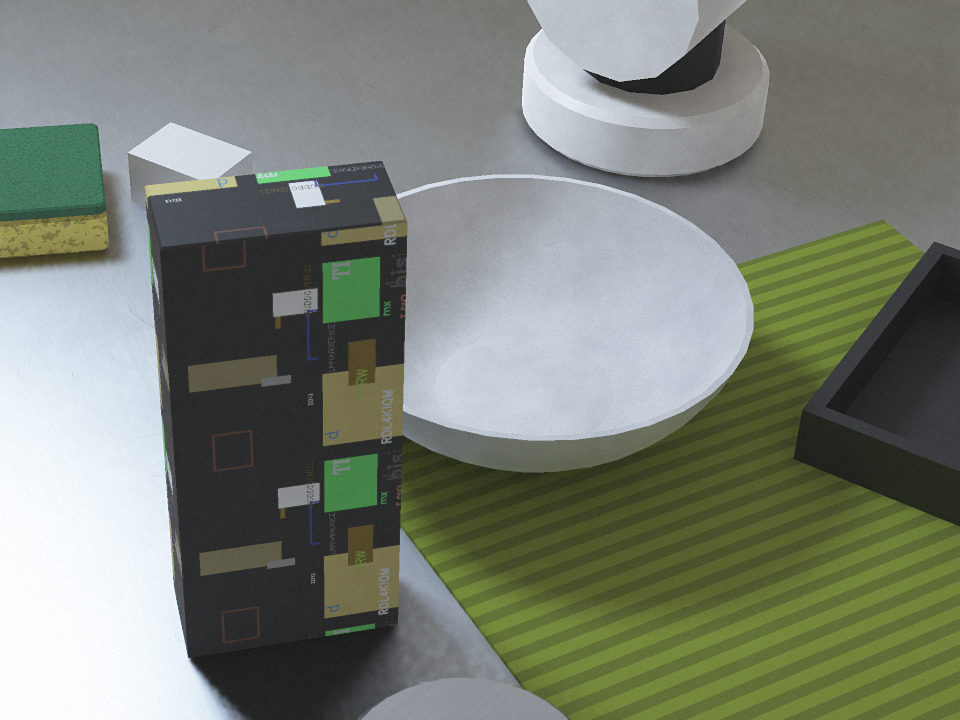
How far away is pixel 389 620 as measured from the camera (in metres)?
0.76

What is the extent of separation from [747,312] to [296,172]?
0.800ft

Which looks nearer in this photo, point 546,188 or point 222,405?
point 222,405

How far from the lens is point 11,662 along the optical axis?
0.74 metres

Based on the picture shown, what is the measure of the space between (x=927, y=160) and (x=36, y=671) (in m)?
0.55

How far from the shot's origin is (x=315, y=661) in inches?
29.28

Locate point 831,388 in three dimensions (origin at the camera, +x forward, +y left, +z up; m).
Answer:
(0.838, -0.147, -0.012)

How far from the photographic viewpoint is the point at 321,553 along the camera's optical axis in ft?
2.38

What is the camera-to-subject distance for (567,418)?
0.85m

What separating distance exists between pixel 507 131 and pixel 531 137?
0.01 meters

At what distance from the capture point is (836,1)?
117.4 centimetres

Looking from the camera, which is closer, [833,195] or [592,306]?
[592,306]

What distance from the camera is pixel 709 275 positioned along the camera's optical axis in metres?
0.87

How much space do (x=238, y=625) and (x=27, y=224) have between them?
275 mm

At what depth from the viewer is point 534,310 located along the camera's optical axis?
35.64 inches

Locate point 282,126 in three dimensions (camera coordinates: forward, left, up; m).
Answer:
(1.039, 0.103, 0.121)

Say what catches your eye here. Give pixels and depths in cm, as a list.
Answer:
- bowl (560, 321): 90.2 cm

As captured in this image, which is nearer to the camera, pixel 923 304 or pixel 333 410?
pixel 333 410
